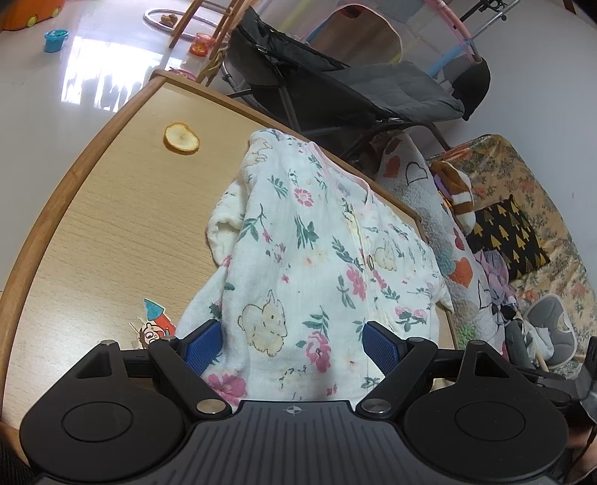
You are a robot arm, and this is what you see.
Depth estimate for the point at (206, 214), please.

roughly 0.202 m

distance from camera to the point at (135, 222)?

roughly 0.161 m

Which one is more in the foreground, the point at (390, 199) or the point at (478, 187)?

the point at (390, 199)

Measure how much further back the point at (252, 243) is relative to the point at (118, 356).

roughly 0.095 m

How far is the point at (304, 252) away from the point at (390, 199)?

roughly 0.287 m

